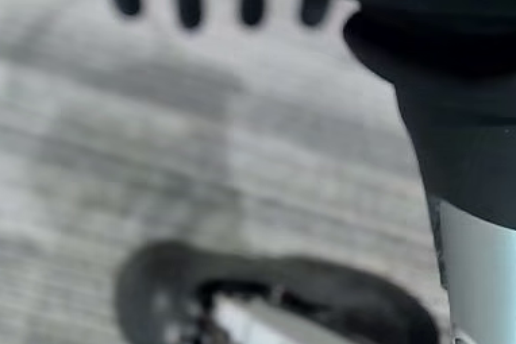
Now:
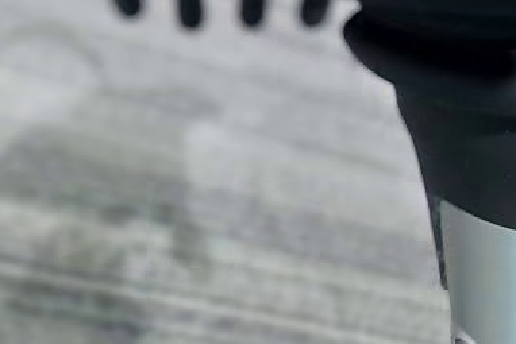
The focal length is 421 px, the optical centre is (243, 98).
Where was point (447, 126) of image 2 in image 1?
on the gripper
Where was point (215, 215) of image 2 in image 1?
[263, 112]
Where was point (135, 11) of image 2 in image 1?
on the gripper
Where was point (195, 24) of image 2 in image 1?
on the gripper
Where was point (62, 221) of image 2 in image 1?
[133, 108]
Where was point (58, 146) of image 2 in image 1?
[129, 44]
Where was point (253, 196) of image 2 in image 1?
[298, 99]
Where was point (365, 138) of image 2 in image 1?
hidden
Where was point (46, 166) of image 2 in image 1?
[119, 61]
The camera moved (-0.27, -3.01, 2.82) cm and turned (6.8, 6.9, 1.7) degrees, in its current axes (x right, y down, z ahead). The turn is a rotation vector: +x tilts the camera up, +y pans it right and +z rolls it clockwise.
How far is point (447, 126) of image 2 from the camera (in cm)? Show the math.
Match in image 1: it moves with the camera, so can't triangulate
Depth: about 8.1 cm
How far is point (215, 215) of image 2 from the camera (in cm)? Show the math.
Match in image 1: (263, 112)
Lens distortion: small
Without the rotation = (263, 112) rotated by (-6.8, -6.9, -1.7) degrees = (213, 163)
Shift in y = 163 - 215 = -52 px
Pixels from centre = 163 - 98 = 65 px
Depth = (focal length * move down - pixels from centre * move ahead) / shift = (421 * (-3.01) - 65 * 2.82) / (-52) = (-1267.21 - 183.3) / (-52) = -1450.51 / (-52) = 27.9 cm
